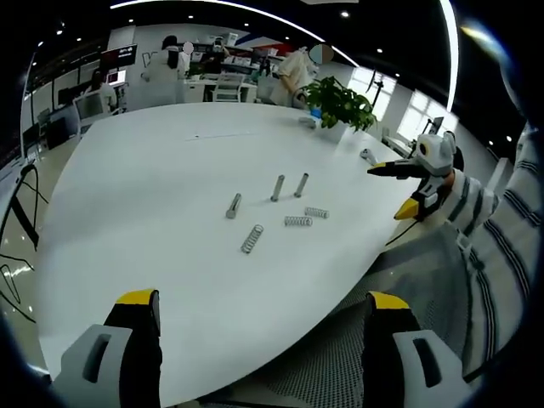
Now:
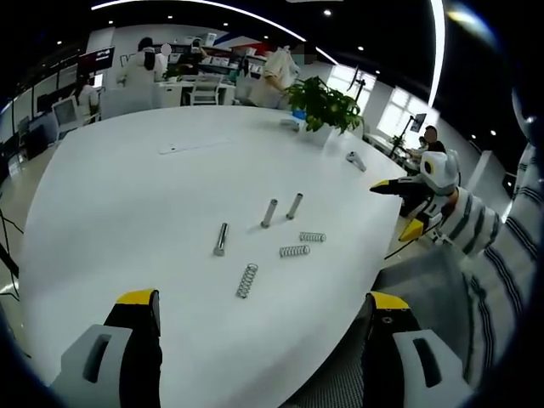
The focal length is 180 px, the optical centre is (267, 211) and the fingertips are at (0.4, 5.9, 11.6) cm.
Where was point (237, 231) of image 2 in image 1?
[248, 203]
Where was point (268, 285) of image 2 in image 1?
[271, 247]
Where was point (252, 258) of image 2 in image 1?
[259, 222]
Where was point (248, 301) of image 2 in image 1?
[251, 257]
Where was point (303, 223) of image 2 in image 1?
[309, 201]
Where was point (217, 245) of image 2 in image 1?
[229, 209]
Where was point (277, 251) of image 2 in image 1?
[282, 219]
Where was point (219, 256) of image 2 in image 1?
[230, 218]
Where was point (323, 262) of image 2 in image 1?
[325, 234]
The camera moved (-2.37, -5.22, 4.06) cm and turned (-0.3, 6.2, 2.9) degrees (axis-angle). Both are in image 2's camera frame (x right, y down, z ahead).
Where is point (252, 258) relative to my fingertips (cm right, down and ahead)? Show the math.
In image 1: (259, 222)
Lens distortion: small
Without the rotation = (259, 222) rotated by (0.3, -6.2, -2.9) degrees = (240, 222)
Disparity in y = 222 - 258 = -36 px
Pixels from centre = 222 - 211 = 11 px
Depth = (focal length * move down - pixels from centre * move ahead) / disparity = (180 * (-5.22) - 11 * 4.06) / (-36) = (-939.6 - 44.66) / (-36) = -984.26 / (-36) = 27.3 cm
Right of the camera: about -2.5 cm
Down from the camera: about 7.4 cm
Offset = (right, down, depth) - fingertips = (-2.5, 7.4, 27.3) - (0.4, 5.9, 11.6) = (-2.9, 1.5, 15.7) cm
Would closing now pinch that exact spot? no
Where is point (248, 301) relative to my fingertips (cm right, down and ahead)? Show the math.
In image 1: (251, 257)
Lens distortion: too large to triangulate
Estimated depth: about 21.9 cm
Right of the camera: about -2.6 cm
Down from the camera: about 12.0 cm
Offset = (right, down, depth) - fingertips = (-2.6, 12.0, 21.9) - (0.4, 5.9, 11.6) = (-3.0, 6.1, 10.3) cm
Would closing now pinch that exact spot? no
